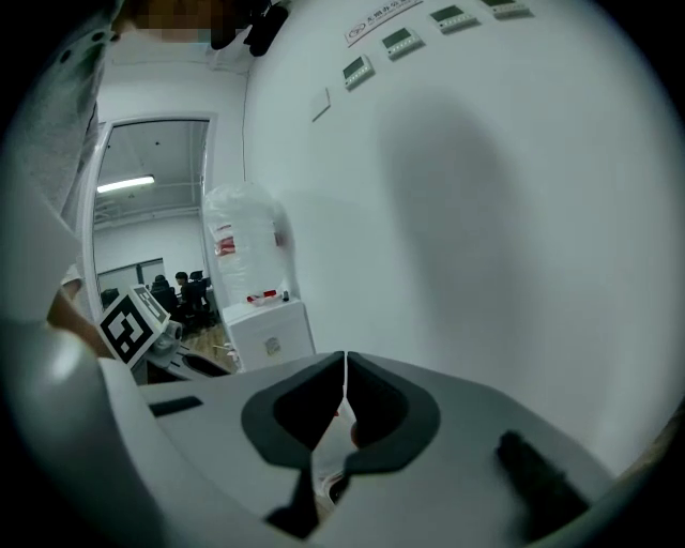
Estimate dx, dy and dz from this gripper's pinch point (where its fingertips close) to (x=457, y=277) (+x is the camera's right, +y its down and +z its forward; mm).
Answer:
(195, -47, 130)

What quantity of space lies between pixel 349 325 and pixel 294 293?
313 millimetres

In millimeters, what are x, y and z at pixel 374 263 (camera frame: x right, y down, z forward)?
(66, -22, 355)

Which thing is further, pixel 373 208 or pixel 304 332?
pixel 304 332

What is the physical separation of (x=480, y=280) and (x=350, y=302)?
30.6 cm

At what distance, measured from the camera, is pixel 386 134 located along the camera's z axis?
26.0cm

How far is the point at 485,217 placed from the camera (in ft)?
0.62

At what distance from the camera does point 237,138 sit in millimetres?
964

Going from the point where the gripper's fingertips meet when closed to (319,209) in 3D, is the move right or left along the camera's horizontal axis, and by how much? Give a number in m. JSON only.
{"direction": "left", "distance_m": 0.066}

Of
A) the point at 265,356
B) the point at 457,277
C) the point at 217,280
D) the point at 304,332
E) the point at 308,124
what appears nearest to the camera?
the point at 457,277

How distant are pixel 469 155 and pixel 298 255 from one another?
55.9cm

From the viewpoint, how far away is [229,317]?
499mm

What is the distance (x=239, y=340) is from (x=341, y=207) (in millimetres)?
523

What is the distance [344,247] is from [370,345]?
10.59 inches

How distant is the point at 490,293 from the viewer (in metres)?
0.20

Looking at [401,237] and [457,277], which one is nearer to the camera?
[457,277]

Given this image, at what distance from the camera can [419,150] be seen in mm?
230

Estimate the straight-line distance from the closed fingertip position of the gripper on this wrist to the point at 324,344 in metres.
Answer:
0.53

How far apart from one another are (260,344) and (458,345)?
0.58 metres

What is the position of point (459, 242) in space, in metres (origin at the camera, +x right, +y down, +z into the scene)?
(0.184, -0.050, 0.225)

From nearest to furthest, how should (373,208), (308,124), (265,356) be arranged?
(373,208)
(308,124)
(265,356)

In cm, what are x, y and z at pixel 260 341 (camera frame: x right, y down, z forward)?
(-29.5, 24.0, 50.8)

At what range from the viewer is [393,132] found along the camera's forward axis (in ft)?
0.82

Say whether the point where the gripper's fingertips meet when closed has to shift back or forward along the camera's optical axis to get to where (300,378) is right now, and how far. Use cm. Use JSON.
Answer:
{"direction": "back", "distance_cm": 3.4}

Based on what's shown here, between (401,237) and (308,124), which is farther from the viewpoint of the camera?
(308,124)

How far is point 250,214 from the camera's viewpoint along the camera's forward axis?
0.50 metres

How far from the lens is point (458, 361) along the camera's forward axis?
0.25 m
